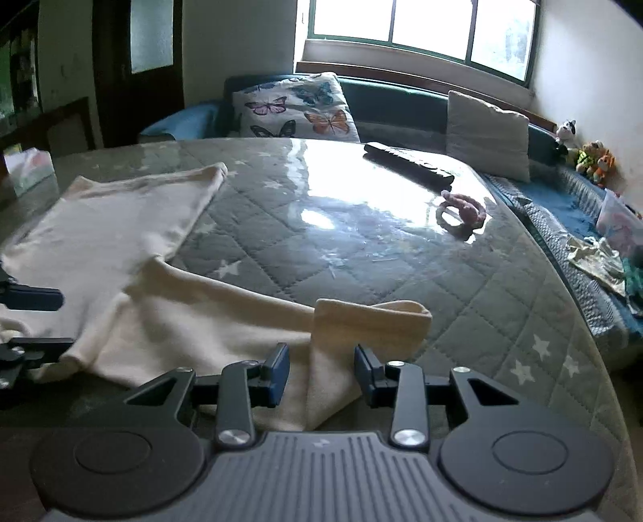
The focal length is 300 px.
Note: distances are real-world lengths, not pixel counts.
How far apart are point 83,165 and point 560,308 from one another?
0.827m

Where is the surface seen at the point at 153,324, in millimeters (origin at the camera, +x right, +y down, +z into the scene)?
(-121, 32, 188)

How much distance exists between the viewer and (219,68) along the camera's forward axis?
1.518m

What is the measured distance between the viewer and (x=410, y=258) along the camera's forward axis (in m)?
0.269

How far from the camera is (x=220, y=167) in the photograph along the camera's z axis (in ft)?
1.200

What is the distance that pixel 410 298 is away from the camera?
0.229 m

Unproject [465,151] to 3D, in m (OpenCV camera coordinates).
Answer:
(0.848, -0.753, 1.507)

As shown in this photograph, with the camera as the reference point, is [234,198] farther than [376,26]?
No

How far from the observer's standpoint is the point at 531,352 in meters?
0.191

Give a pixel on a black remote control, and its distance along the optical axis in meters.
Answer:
(408, 165), 0.431 meters

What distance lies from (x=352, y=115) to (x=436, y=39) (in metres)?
1.325

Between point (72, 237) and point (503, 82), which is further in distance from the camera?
point (503, 82)

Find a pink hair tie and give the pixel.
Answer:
[462, 209]

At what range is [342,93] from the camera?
4.692 feet

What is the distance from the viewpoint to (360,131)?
5.319ft

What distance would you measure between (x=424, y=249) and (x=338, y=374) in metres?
0.175

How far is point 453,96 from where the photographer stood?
1398mm

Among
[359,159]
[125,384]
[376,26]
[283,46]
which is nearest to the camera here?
[125,384]

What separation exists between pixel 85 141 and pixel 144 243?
8.698 ft
